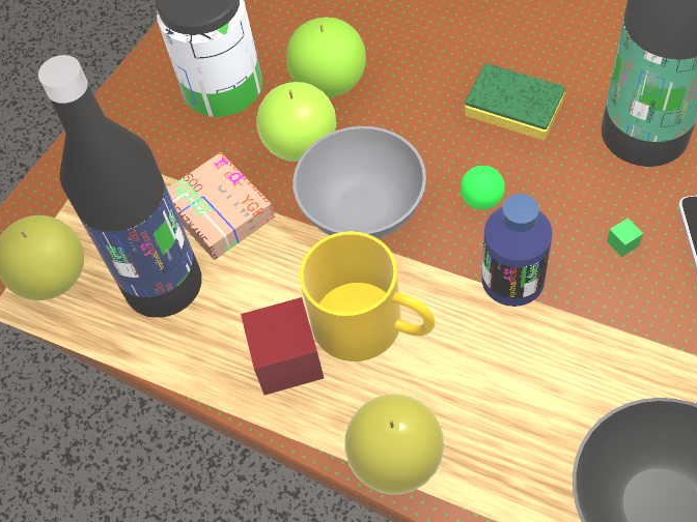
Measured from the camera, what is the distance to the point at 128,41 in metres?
2.307

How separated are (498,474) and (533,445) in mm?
40

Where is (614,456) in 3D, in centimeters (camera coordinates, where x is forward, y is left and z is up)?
(83.0, -22.0, -16.2)

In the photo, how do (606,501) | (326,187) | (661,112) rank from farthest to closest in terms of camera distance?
(326,187), (661,112), (606,501)

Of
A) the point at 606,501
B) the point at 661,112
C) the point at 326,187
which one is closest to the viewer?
the point at 606,501

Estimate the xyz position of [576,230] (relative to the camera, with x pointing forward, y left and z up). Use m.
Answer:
(0.961, -0.218, 0.029)

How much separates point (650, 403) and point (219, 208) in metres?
0.438

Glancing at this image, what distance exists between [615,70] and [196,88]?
41.5 centimetres

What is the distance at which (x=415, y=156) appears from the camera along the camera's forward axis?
96.3cm

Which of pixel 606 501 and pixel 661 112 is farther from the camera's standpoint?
pixel 661 112

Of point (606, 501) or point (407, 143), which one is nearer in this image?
point (606, 501)

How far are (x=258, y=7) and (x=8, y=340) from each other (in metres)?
1.046

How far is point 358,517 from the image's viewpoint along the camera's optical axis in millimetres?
1693

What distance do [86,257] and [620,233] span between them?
0.514m

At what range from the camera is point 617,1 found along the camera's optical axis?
3.640 ft

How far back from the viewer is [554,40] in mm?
1087

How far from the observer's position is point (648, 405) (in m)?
0.820

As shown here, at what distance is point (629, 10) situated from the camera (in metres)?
0.866

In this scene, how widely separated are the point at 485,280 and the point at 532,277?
0.050 m

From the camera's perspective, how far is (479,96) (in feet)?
3.363

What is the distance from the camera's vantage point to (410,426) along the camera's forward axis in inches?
31.29

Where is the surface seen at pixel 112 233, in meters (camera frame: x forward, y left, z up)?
(0.824, 0.192, 0.022)
